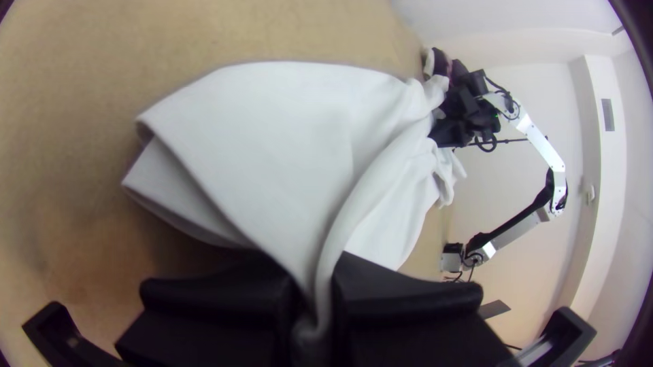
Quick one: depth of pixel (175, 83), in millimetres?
Approx. 90 mm
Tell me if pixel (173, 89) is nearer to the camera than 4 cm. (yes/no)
No
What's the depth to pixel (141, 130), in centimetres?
Approx. 7.9 cm
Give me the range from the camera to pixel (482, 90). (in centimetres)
Approx. 33.8 cm
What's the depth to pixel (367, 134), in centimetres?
Approx. 18.7 cm
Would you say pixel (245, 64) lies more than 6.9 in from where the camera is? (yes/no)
No
